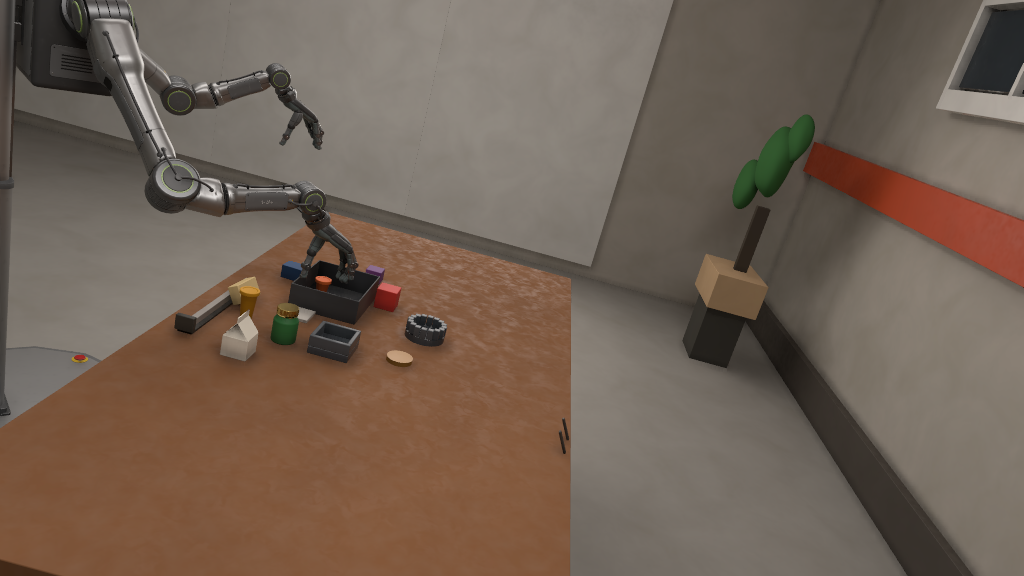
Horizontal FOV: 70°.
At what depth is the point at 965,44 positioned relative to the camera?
141.87 inches

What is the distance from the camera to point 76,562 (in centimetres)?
102.4

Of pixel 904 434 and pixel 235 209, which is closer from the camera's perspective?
pixel 235 209

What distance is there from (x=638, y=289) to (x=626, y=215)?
601 millimetres

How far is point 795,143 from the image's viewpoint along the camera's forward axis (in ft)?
13.718

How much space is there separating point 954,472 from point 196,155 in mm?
5314

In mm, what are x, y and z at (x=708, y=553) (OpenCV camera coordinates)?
(741, 1002, 2770)

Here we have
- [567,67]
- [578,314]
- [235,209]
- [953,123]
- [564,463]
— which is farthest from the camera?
[567,67]

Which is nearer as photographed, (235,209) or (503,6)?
(235,209)

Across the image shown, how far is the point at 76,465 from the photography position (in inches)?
47.36

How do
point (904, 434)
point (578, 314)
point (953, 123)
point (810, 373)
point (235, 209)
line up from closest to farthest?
point (235, 209)
point (904, 434)
point (953, 123)
point (810, 373)
point (578, 314)

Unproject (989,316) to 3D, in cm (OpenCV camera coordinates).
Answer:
(195.4, 11.7, 300.4)

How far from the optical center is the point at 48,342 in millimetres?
2948

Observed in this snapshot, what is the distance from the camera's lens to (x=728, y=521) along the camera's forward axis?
3.012 meters

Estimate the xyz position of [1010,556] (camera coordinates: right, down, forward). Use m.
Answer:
(1.734, 0.934, 2.552)

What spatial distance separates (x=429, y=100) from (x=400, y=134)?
337 mm

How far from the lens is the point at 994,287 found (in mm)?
3022

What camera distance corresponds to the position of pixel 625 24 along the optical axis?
5133 millimetres

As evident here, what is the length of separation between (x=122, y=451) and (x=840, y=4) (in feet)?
17.204

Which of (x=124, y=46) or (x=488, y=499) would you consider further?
(x=124, y=46)

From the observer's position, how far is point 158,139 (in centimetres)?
167.3

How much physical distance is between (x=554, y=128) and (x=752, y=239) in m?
1.694

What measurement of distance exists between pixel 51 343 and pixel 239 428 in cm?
202.8
